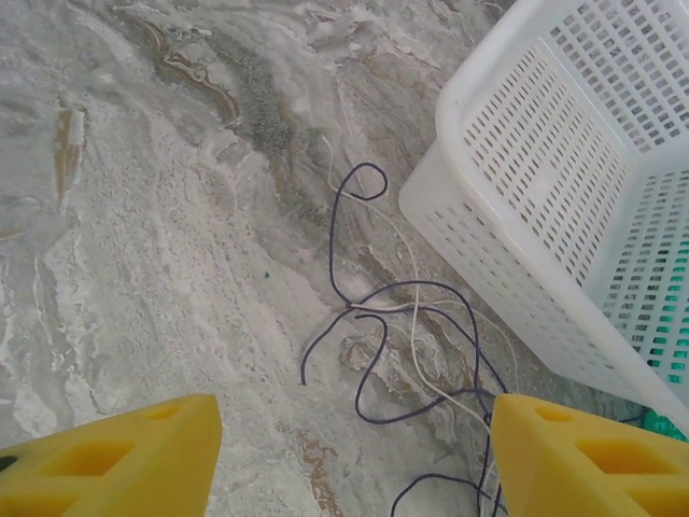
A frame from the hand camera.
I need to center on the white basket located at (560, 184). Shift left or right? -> To bring the tool in line with the white basket located at (560, 184), nudge it right.
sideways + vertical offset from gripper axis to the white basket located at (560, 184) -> To center the white basket located at (560, 184) on the tool axis, the gripper moves 7.4 inches right and 1.3 inches down.
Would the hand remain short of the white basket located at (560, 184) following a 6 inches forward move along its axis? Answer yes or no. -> Yes
